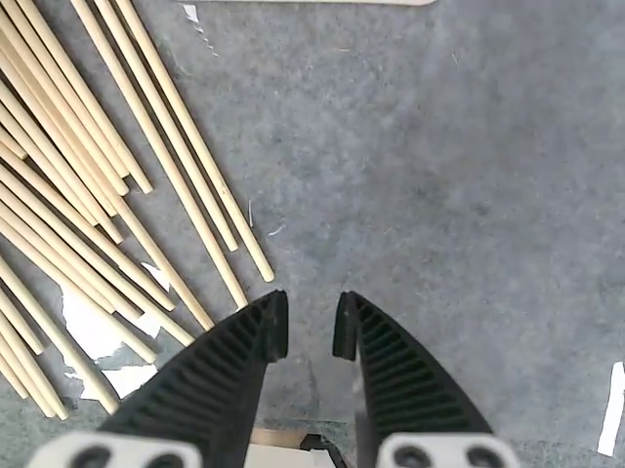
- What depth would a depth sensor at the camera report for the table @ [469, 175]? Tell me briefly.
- Roughly 22.5 centimeters.
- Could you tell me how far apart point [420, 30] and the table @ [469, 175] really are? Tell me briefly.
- Estimated: 7.5 centimeters.
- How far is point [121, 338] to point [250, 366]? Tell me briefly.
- Just about 16.1 centimeters.
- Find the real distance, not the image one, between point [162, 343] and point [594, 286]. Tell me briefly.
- Close to 23.2 centimeters.
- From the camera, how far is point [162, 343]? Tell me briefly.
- Around 23.3 centimeters.
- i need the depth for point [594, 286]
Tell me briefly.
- About 23.7 centimeters.
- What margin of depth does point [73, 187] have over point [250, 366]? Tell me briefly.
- Close to 11.8 centimeters.
